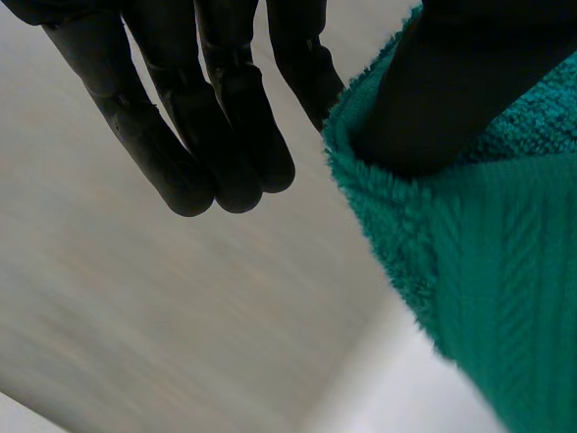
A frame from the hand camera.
<question>distance camera the surface at (248,302)</question>
<answer>The surface at (248,302) appears at a camera distance of 545 millimeters.</answer>
<question>What's the z-distance of the surface at (284,346) from the camera?</question>
<answer>From the lens, the surface at (284,346) is about 556 millimeters away.</answer>
<question>The surface at (43,254) vs the surface at (321,367): is the first one farther from the camera?</question>
<answer>no</answer>
<question>What's the depth of the surface at (121,323) in this frame?</question>
<answer>The depth of the surface at (121,323) is 508 millimeters.</answer>
<question>What's the spatial distance between the surface at (248,302) and the surface at (183,405)?</question>
<answer>distance from the surface at (248,302) to the surface at (183,405) is roughly 166 millimeters</answer>
<question>In the actual world, the surface at (121,323) is how far from the surface at (321,367)?</question>
<answer>The distance of the surface at (121,323) from the surface at (321,367) is about 289 millimeters.</answer>
<question>Find the depth of the surface at (211,258).</question>
<answer>The depth of the surface at (211,258) is 533 millimeters.</answer>
